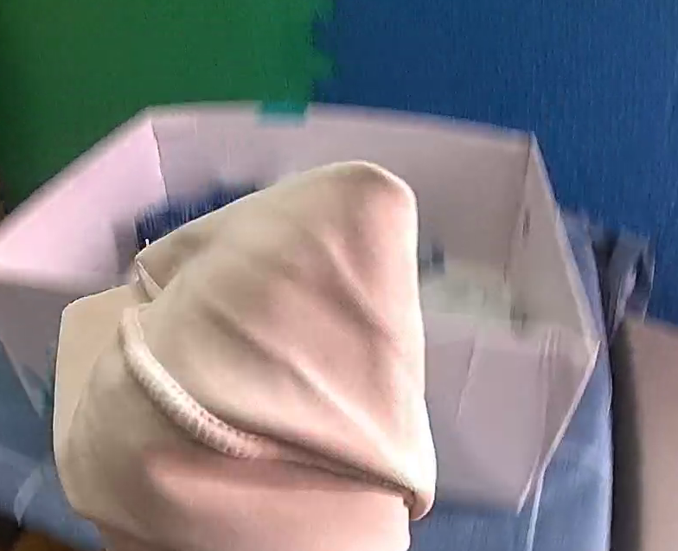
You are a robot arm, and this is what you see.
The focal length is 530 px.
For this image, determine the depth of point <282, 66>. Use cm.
58.2 centimetres

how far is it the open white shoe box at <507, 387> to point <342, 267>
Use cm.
15.7 centimetres

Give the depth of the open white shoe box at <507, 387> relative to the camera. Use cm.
20.6 centimetres

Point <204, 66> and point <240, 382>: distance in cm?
62.2 centimetres

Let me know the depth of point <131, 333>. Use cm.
7.5 centimetres

